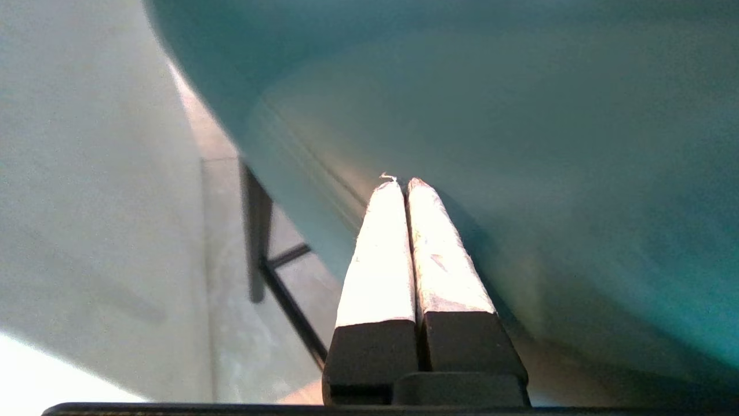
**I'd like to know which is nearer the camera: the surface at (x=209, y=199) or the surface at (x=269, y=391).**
The surface at (x=269, y=391).

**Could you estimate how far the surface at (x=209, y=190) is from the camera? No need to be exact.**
82cm.

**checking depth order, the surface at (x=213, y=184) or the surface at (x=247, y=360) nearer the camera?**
The surface at (x=247, y=360).

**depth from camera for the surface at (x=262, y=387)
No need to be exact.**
64cm.

